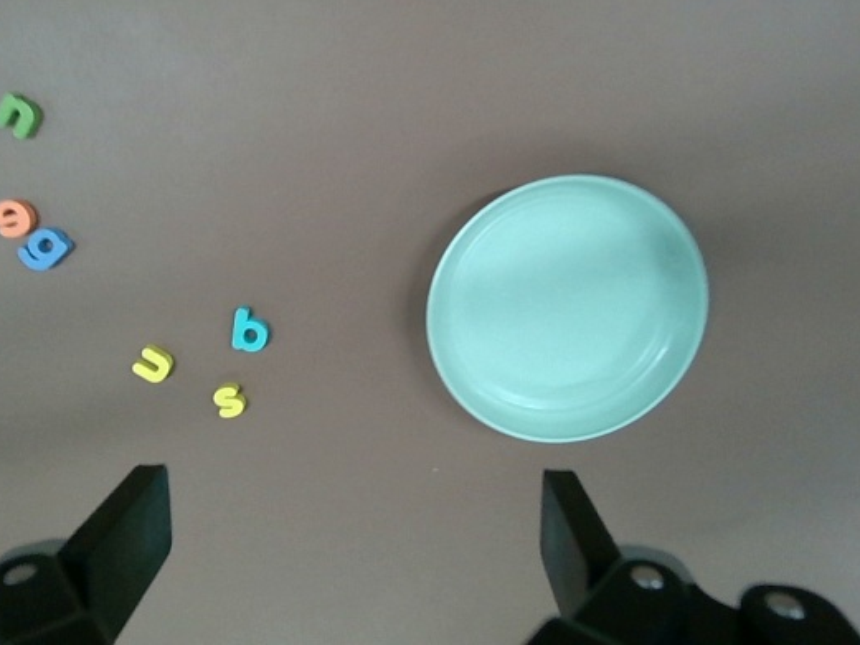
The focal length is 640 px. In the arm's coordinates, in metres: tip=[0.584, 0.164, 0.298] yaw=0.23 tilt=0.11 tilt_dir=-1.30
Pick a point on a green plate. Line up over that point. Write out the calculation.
Green plate: pixel (568, 307)
Going straight down, the gripper lands at: (381, 243)
Gap right in the picture ≈ 0.135 m
Gap up in the picture ≈ -0.050 m
Picture right, in the arm's axes = (cos(yaw), sin(yaw)) = (cos(0.23), sin(0.23)) = (0.974, 0.228)
Picture up, in the arm's axes = (-sin(yaw), cos(yaw)) = (-0.228, 0.974)
Move = gap right × picture right + gap up × picture up = 0.135 × (0.974, 0.228) + (-0.050) × (-0.228, 0.974) = (0.143, -0.018) m
Target = tip + move = (0.584, 0.164) + (0.143, -0.018) = (0.727, 0.146) m
Length of the move = √(0.143² + (-0.018)²) = 0.144 m
Lined up before moving (within 0.02 m)? 0.144 ≥ 0.02, so no
